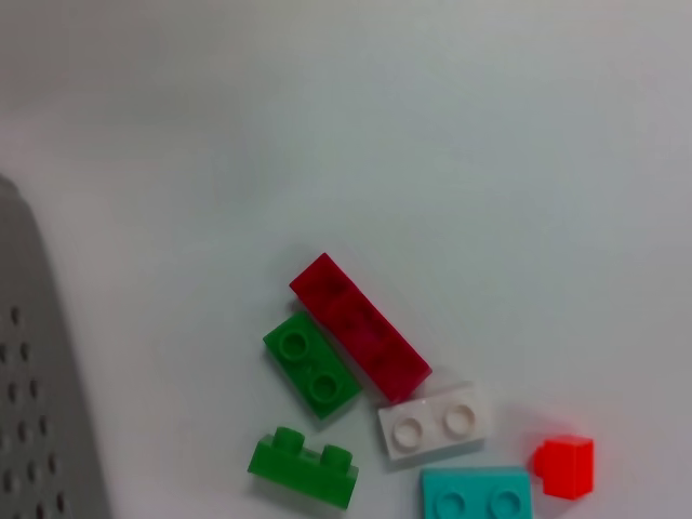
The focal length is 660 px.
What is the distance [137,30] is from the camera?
217mm

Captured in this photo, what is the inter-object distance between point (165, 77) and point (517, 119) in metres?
0.113

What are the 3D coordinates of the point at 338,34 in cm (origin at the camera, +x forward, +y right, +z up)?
(21.2, 0.0, 7.4)

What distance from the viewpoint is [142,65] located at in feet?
0.708

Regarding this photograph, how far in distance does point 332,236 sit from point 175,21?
87 millimetres

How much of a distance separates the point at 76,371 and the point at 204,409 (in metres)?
0.040

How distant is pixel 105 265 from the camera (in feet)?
0.695

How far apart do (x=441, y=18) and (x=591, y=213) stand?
77mm

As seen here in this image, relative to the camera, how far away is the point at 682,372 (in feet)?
0.645

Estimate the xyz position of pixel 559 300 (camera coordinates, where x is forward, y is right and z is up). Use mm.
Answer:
(201, 67, -11)

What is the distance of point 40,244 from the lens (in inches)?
7.92

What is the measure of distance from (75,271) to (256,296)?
59mm

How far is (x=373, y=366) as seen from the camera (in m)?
0.193

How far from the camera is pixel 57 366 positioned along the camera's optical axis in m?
0.187

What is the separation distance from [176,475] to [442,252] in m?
0.107

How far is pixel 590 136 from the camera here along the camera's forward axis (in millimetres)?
204

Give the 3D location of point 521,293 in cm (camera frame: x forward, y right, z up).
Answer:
(20.2, 5.6, -0.9)

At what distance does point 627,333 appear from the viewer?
0.199 meters
